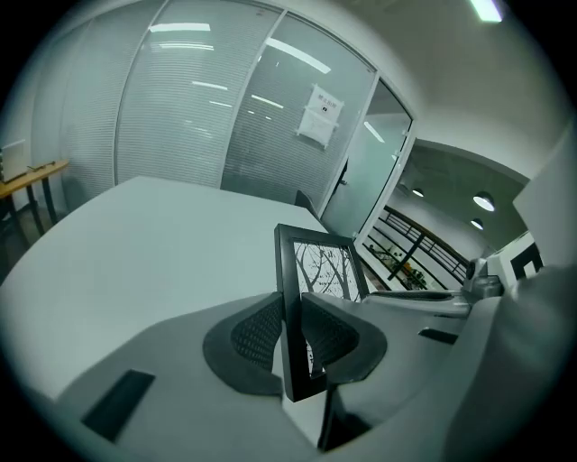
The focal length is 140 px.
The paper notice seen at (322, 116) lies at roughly 40.4 in from the camera.
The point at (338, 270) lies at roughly 5.4 in from the camera.
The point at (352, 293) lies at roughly 5.2 in from the camera.
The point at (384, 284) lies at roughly 69.6 in from the camera.
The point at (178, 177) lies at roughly 36.9 in from the camera.
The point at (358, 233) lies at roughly 85.1 in from the camera.
